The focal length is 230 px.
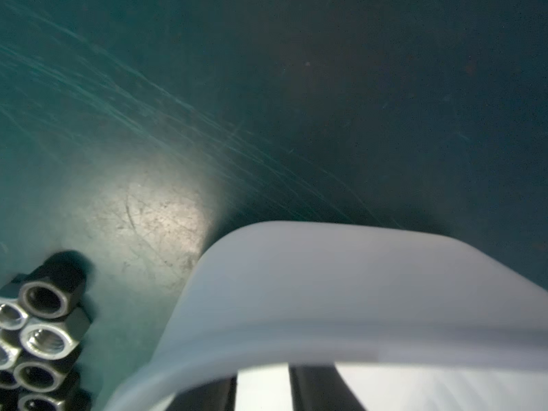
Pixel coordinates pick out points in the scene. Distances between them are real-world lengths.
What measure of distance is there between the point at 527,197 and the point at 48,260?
8.57 inches

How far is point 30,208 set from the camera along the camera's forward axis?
8.9 cm

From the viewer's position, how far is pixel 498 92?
9.3cm

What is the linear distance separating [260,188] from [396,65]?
65 millimetres

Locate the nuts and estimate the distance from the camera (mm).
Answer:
[0, 341], 101 mm

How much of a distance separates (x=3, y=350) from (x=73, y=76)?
0.429 feet

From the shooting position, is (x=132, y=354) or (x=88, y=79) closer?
(x=88, y=79)

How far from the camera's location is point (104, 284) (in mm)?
106

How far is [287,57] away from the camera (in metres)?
0.080

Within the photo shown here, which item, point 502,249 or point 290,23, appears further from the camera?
point 502,249

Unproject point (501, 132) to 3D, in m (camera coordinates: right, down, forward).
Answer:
(0.090, -0.027, 0.099)

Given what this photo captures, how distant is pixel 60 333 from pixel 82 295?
18mm

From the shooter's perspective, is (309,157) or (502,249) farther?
(502,249)

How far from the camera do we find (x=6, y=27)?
2.64 inches

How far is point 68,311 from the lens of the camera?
0.102m

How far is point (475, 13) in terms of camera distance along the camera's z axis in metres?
0.082

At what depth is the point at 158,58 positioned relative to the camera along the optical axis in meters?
0.075

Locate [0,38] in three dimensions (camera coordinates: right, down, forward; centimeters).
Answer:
(-9.1, -5.1, 6.8)
